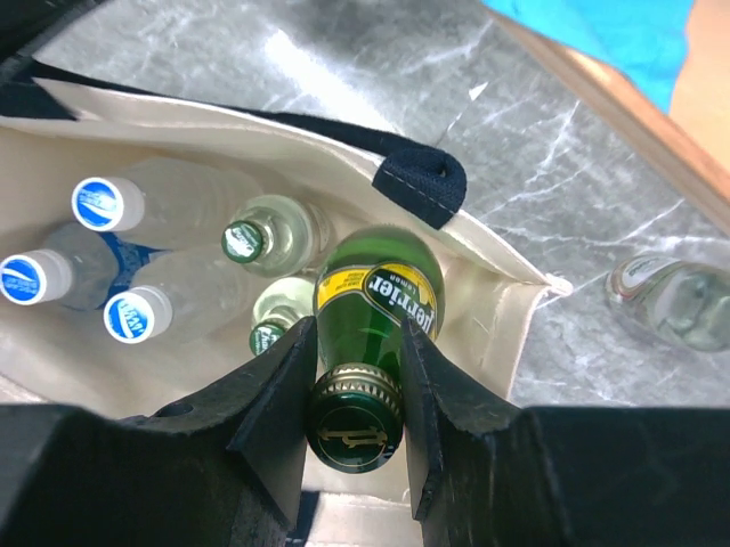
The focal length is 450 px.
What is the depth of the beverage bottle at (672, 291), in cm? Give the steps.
True size ~ 6.2 cm
Endpoints: (662, 338), (679, 260)
Size in the image = sqrt((679 - 662)**2 + (338 - 260)**2) = 80 px
Depth = focal length * true size / size in the image = 450 * 6.2 / 80 = 34.9 cm
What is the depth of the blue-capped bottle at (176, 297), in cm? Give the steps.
True size ~ 5.9 cm
Endpoints: (157, 260), (196, 337)
Size in the image = sqrt((196 - 157)**2 + (337 - 260)**2) = 86 px
Depth = focal length * true size / size in the image = 450 * 5.9 / 86 = 30.9 cm
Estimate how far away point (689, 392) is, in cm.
44.1
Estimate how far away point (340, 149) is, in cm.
18.5
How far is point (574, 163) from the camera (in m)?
0.420
